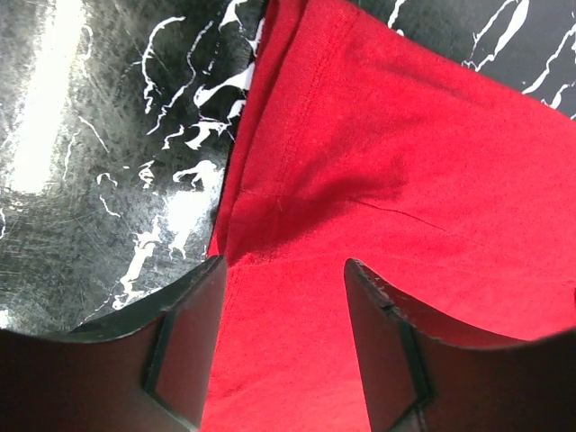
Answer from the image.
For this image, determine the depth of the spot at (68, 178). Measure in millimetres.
151 millimetres
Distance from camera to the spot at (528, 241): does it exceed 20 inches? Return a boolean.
False
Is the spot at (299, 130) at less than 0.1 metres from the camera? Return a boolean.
False
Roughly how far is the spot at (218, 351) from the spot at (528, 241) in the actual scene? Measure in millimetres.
253 millimetres
